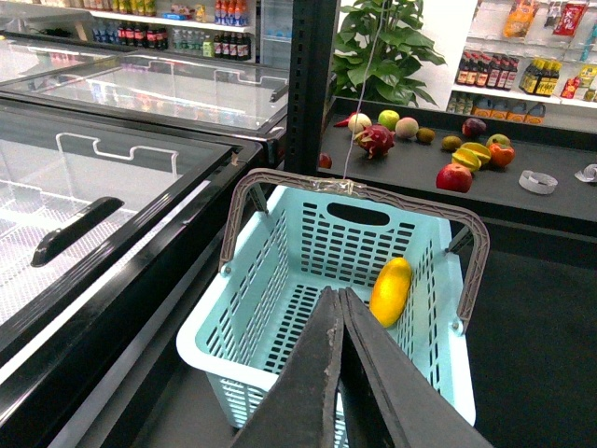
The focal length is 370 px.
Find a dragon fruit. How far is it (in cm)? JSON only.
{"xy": [376, 139], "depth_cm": 121.4}
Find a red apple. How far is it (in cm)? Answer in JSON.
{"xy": [454, 177], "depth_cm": 104.5}
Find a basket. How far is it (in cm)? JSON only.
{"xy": [299, 247], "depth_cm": 71.0}
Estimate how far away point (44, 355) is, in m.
0.38
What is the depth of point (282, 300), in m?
0.68
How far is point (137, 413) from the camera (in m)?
0.46
